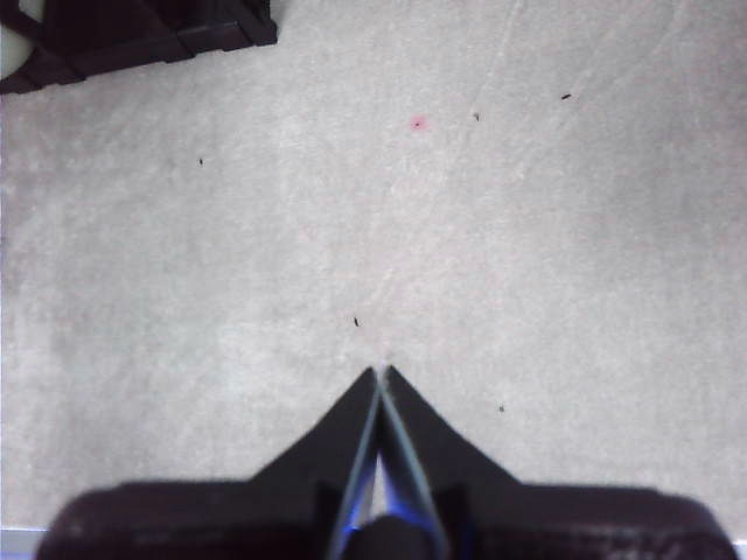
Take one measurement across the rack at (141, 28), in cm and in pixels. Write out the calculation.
True size: about 16.7 cm
Edge pixels: (23, 47), (251, 47)
Size in the image = 251 - 23 = 228 px
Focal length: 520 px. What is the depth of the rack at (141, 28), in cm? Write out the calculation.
Depth = focal length * true size / size in the image = 520 * 16.7 / 228 = 38.1 cm
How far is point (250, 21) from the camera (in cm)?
34.6
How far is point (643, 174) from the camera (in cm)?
29.6
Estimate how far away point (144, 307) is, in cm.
37.9
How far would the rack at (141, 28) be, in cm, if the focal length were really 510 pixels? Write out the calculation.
Depth = focal length * true size / size in the image = 510 * 16.7 / 228 = 37.4 cm
